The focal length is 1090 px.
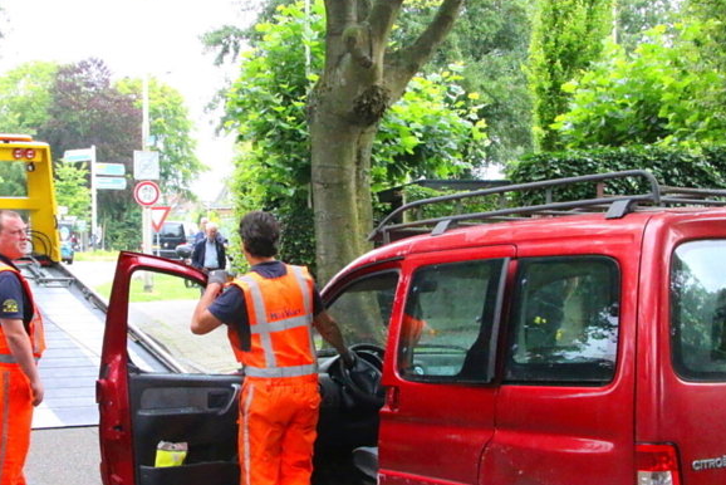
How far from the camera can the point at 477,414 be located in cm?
459

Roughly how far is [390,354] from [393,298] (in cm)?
37

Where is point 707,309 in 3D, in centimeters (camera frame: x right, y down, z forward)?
(128, 25, 408)

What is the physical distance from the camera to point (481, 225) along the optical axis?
16.3 feet

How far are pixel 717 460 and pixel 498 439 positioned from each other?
0.89 metres

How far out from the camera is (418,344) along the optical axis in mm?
5062

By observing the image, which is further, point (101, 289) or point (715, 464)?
point (101, 289)

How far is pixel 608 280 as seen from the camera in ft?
13.6

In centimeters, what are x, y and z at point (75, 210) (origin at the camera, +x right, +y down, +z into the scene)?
(-1754, -196, 6640)

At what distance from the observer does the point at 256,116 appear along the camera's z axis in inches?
578

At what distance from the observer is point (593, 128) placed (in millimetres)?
16954

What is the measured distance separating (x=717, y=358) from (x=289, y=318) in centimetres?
207

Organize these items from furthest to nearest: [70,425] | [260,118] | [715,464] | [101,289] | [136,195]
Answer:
[101,289]
[136,195]
[260,118]
[70,425]
[715,464]

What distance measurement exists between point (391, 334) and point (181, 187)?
2159 inches

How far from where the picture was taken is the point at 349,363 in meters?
6.01

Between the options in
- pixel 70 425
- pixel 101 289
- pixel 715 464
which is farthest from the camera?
pixel 101 289

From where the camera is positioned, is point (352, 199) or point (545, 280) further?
point (352, 199)

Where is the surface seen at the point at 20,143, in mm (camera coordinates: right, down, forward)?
(-3928, -1131, 12471)

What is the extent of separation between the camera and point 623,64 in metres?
17.5

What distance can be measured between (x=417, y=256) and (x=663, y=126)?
508 inches

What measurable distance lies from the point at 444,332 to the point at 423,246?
18.2 inches

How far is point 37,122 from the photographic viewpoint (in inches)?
2583
